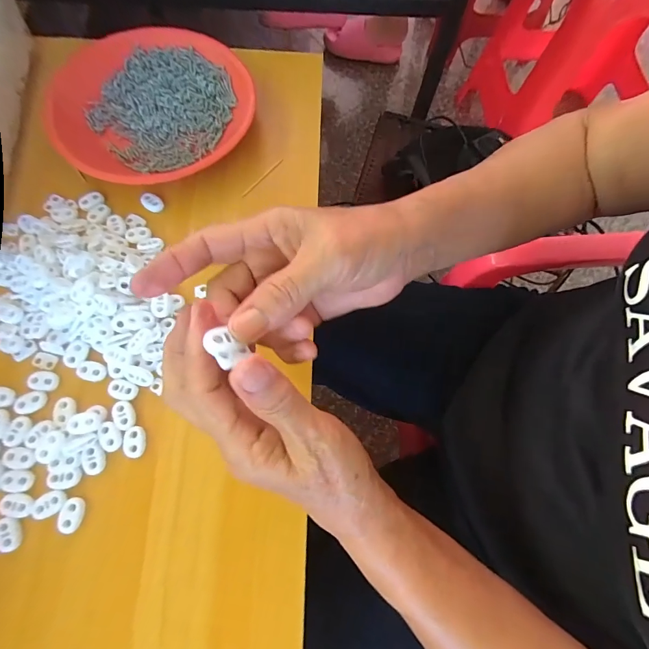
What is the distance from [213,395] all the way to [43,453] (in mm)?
176

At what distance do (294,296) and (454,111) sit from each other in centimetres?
117.5

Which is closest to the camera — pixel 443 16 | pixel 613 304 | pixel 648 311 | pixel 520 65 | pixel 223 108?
pixel 648 311

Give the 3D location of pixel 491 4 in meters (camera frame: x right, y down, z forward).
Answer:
(0.587, -1.124, 1.299)

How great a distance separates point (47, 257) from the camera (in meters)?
0.31

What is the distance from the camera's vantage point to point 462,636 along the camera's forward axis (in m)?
0.21

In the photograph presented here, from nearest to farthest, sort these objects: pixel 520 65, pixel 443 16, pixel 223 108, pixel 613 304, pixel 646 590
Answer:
1. pixel 646 590
2. pixel 613 304
3. pixel 223 108
4. pixel 443 16
5. pixel 520 65

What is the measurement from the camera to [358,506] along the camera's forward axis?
0.20 meters

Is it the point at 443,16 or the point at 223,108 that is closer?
the point at 223,108

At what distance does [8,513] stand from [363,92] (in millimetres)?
1248

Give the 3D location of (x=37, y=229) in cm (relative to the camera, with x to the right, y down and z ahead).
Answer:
(-25.5, -8.4, 32.9)

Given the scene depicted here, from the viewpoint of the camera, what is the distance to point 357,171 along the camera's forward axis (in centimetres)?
102.5

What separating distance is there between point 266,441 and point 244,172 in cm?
32.4

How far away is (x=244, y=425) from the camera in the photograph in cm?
19.0

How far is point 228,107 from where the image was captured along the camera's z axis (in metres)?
0.38

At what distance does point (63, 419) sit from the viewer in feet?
0.92

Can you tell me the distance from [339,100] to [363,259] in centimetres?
111.3

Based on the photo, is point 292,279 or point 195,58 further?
point 195,58

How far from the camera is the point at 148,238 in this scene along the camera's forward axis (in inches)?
13.08

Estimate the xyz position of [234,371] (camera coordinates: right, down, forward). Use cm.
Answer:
(-4.0, 2.1, 16.5)

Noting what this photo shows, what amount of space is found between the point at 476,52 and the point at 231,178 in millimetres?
1209

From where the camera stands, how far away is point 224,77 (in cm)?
38.7

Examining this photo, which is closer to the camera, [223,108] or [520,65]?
[223,108]
